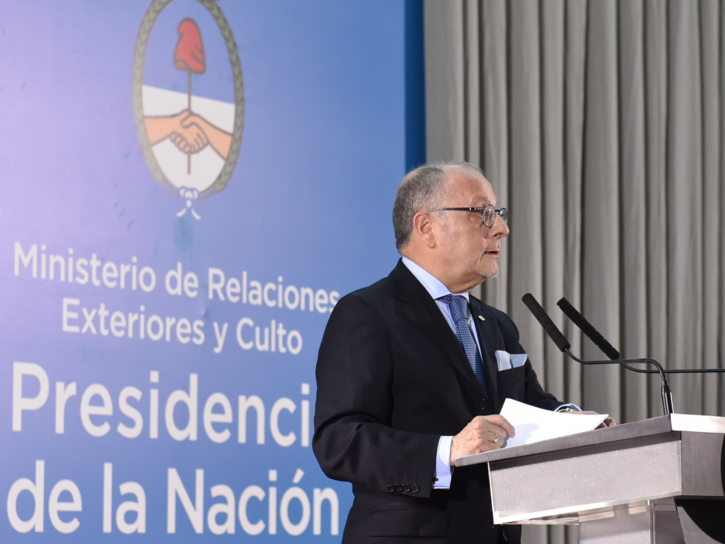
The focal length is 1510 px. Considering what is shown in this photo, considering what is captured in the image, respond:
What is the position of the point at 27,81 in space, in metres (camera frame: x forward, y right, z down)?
(3.54, -0.76, -0.43)

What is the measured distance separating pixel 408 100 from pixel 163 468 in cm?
141

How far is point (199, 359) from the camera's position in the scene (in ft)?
12.5

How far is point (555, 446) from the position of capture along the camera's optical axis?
228 cm

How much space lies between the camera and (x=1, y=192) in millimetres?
3453

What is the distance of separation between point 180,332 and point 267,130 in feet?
2.08

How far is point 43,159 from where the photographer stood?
3.54 m

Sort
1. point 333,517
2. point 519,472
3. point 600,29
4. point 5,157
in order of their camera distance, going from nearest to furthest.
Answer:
point 519,472
point 5,157
point 333,517
point 600,29

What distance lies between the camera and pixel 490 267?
287cm

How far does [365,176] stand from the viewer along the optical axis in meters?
4.31

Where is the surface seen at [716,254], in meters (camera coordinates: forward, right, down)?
(5.26, 1.25, -0.06)

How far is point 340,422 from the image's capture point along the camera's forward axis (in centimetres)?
263

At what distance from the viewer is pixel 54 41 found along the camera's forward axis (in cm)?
360

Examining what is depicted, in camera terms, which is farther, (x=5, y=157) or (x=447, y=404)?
(x=5, y=157)

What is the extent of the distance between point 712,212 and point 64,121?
8.28ft

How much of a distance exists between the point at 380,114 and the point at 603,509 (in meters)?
2.27

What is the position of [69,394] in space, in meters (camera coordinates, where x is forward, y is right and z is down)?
(3.51, -0.67, 0.28)

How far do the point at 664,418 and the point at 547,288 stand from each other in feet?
8.30

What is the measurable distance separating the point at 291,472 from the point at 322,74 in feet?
3.62

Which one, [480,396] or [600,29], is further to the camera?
[600,29]

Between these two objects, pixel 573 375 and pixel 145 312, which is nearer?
pixel 145 312

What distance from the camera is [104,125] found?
145 inches

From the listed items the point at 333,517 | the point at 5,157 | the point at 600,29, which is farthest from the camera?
the point at 600,29
